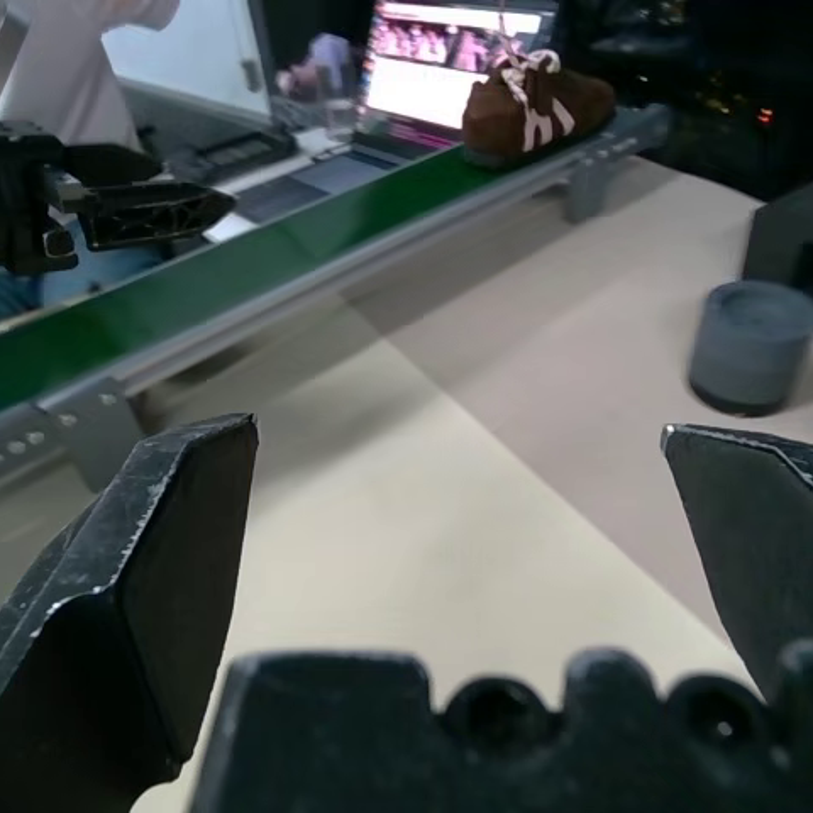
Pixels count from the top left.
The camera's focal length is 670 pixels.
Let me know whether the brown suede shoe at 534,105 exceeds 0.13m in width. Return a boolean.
False
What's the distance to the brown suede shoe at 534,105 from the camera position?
0.53m.
